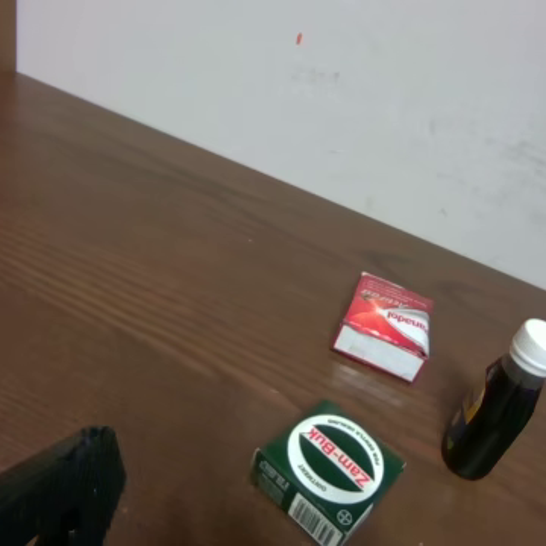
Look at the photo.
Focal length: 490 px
Grasp planning: width of the red box at (x=385, y=328)? Tell me briefly.
Something like 6.5 cm.
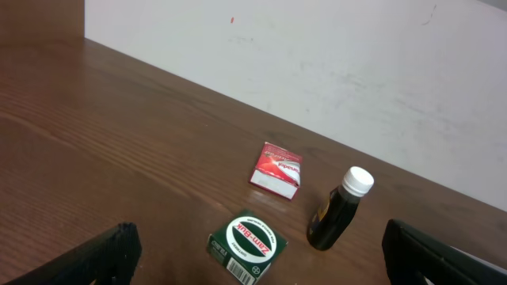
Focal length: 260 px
Grasp planning: width of the white cap at (x=358, y=179)? Tell me briefly.
Something like 2.9 cm.
